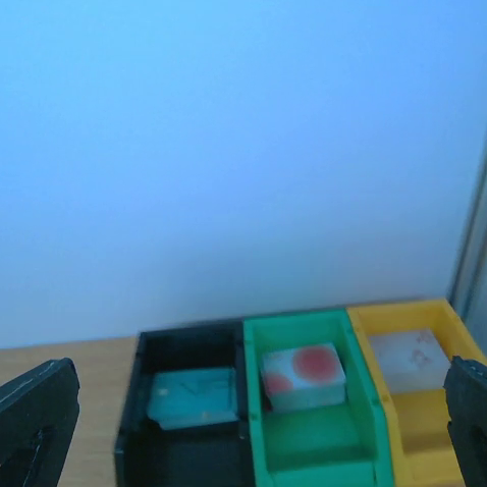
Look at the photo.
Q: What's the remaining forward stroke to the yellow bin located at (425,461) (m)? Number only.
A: 0.160
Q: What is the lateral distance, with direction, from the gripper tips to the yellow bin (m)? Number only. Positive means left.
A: -0.145
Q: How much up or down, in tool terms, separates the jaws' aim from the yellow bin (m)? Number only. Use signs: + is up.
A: -0.256
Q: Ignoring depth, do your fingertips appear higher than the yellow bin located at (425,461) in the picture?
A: yes
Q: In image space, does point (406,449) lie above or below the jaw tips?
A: below
